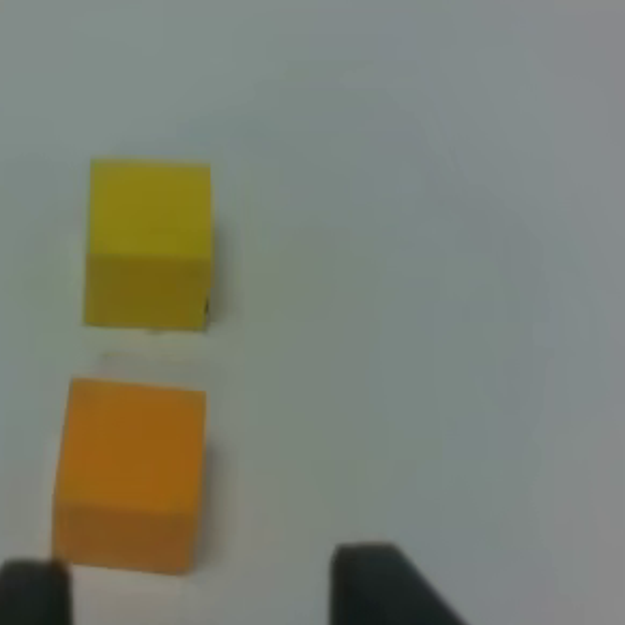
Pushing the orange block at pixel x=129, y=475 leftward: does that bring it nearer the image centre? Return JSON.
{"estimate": "no"}
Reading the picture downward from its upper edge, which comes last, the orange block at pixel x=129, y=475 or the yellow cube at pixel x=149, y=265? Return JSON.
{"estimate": "the orange block"}
